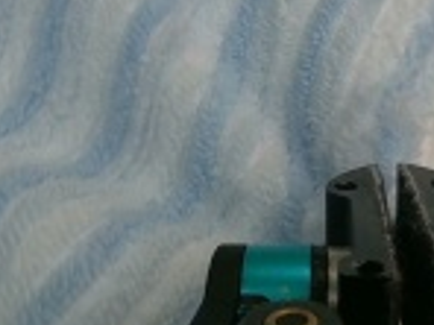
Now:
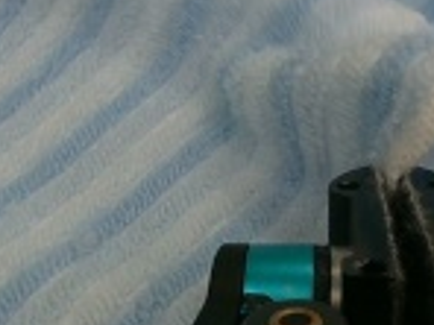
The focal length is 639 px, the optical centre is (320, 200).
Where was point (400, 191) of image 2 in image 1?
on the gripper
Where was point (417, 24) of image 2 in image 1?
out of view
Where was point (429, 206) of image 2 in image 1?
on the gripper
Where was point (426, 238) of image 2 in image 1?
on the gripper
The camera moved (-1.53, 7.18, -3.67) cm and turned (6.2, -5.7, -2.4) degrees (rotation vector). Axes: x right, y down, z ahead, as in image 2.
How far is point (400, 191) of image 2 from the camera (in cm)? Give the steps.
Same point in image 1: it moves with the camera, so can't triangulate
Estimated depth ≈ 9.6 cm
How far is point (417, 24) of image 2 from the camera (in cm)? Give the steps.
Same point in image 1: out of view, so can't triangulate
Estimated depth ≈ 11.3 cm
